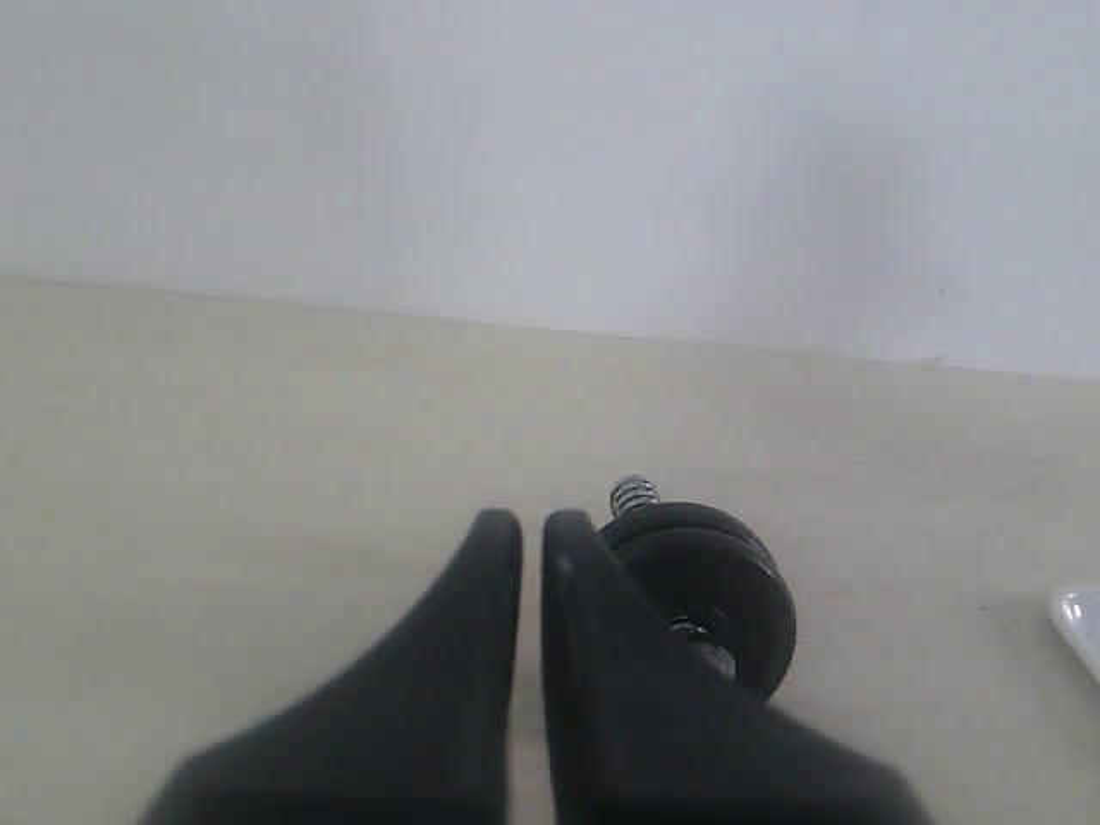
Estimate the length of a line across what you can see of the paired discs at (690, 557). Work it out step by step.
Physical size ≈ 10.0 cm
Endpoints: (615, 482), (791, 659)
Apparent size = √((791 − 615)² + (659 − 482)²) = 250 px
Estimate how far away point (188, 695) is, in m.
0.325
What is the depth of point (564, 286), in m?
0.648
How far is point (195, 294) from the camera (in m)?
0.669
